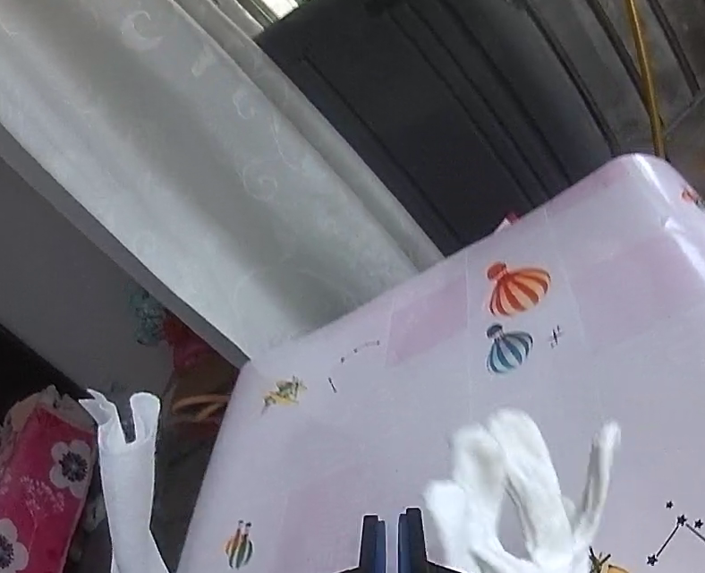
Question: Camera distance of point (21, 476)? A rough figure will do.
Answer: approximately 1.74 metres

Question: Estimate the true distance between point (21, 476) and point (578, 393). A rough figure will do.
Answer: approximately 2.10 metres

Question: Find the real distance, not the image one, between point (4, 320) and point (131, 261). A rough figure will do.
Answer: approximately 1.67 metres

Question: What depth would a depth sensor at the camera report for point (386, 149)? A rough figure will do.
Answer: approximately 0.91 metres

Question: What is the distance between the camera and point (262, 96)? A rough figure will do.
Answer: approximately 0.81 metres

Question: What distance separates point (469, 414) from the camera? A rough figure will do.
Answer: approximately 0.39 metres

